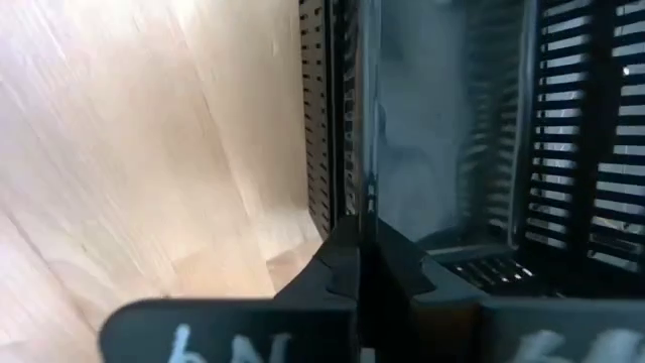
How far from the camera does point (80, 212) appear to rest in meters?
0.169

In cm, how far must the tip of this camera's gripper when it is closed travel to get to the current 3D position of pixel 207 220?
12.1

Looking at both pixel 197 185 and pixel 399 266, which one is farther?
pixel 197 185

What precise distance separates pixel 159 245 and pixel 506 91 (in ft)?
0.806

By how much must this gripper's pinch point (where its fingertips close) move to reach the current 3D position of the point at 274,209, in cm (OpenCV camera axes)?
(-4.0, 0.1, 11.2)

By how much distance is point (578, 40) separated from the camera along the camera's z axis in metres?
0.195

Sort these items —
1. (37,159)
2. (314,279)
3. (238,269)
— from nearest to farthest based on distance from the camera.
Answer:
(314,279)
(37,159)
(238,269)

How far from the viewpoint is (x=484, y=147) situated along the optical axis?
0.226m

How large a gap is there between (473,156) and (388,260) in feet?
0.593

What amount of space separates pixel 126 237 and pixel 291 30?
15.5cm

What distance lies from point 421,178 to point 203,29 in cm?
16.1

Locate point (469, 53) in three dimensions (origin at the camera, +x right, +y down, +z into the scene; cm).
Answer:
(9.9, -8.3, 21.3)

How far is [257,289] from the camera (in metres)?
0.228

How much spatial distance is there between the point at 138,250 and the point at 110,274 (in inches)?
0.76

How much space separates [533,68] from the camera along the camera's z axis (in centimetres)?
21.9

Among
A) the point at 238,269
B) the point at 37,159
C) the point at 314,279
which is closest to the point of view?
the point at 314,279

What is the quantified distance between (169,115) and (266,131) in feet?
0.185

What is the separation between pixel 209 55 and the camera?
0.595 ft

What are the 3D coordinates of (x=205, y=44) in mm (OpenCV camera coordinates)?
(-62, -74, 179)

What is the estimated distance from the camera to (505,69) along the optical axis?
220 mm

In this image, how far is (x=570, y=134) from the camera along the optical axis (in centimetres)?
20.1

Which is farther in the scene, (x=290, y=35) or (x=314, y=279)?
(x=290, y=35)

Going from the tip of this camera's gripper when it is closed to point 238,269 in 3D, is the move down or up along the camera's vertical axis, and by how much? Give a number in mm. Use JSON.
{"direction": "down", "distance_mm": 42}

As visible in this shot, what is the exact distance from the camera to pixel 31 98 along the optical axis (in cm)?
15.0

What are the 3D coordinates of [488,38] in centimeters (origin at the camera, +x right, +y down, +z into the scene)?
(11.2, -9.3, 21.4)

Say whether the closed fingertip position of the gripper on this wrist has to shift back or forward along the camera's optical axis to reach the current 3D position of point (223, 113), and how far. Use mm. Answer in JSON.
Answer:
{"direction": "forward", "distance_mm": 83}

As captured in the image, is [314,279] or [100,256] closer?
[314,279]
